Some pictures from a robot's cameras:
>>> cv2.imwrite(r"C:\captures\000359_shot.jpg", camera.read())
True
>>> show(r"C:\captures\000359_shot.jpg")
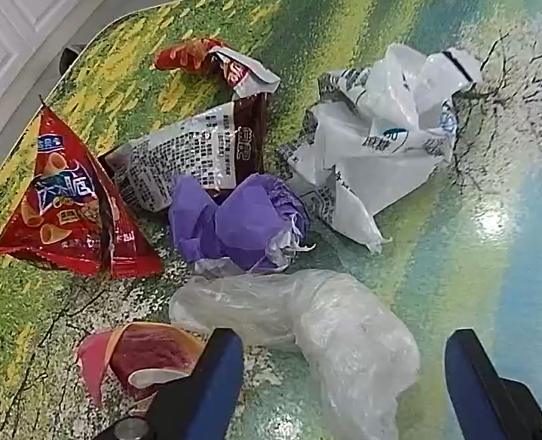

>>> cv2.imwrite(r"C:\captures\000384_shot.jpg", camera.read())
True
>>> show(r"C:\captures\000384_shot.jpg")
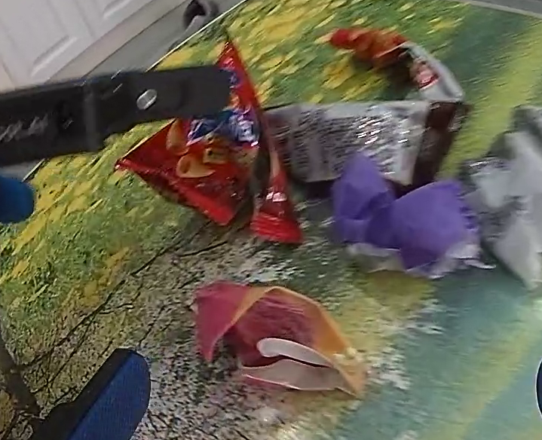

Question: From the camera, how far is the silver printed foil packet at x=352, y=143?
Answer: ~19.3 cm

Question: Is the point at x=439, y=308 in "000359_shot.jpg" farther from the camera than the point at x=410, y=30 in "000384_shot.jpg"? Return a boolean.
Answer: False

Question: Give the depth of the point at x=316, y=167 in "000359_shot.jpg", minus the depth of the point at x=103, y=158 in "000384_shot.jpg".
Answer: -14.5 cm

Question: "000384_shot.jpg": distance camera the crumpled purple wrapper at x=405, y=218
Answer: ~15.6 cm

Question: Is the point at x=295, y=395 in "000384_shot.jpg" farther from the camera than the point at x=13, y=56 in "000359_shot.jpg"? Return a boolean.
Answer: False

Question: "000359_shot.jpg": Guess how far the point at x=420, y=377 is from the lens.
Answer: ~14.1 cm

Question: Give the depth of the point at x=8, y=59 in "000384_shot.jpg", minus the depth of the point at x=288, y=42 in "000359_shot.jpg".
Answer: 113.7 cm

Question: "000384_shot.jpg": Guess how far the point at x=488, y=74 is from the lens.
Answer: ~24.1 cm

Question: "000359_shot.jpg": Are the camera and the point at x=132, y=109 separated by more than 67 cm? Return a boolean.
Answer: False

